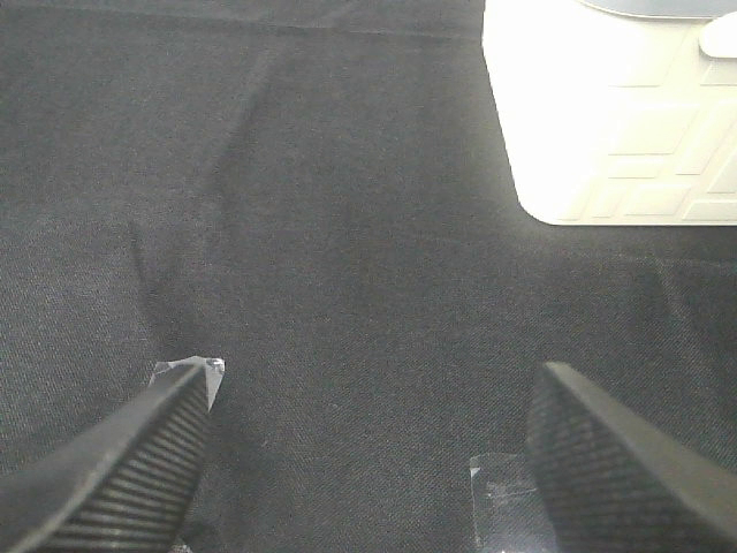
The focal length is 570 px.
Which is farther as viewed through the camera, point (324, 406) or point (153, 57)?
point (153, 57)

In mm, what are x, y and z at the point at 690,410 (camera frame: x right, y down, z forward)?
(191, 92, 346)

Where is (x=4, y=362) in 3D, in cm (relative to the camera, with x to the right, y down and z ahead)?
(-21.5, 6.2, 34.3)

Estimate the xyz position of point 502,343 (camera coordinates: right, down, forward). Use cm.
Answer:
(8.5, 5.6, 36.8)

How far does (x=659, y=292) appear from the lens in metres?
0.399

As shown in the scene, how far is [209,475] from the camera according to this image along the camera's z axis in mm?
311

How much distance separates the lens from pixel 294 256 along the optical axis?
0.402m

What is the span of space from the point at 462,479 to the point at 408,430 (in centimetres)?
3.9

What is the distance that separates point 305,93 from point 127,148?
6.14 inches

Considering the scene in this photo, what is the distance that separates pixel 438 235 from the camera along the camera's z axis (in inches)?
16.58

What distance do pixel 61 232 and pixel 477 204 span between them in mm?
300

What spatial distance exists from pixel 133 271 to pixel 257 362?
4.34 inches

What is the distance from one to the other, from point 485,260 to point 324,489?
189 millimetres

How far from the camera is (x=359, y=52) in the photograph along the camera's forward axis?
1.814 feet

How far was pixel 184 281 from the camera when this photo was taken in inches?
15.12

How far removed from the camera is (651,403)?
1.143ft

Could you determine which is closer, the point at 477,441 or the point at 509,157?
the point at 477,441

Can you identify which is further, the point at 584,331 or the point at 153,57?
the point at 153,57

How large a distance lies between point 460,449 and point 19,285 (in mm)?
296

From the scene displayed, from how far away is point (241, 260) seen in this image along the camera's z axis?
39.7 centimetres

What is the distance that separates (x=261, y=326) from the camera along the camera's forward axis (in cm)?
36.8
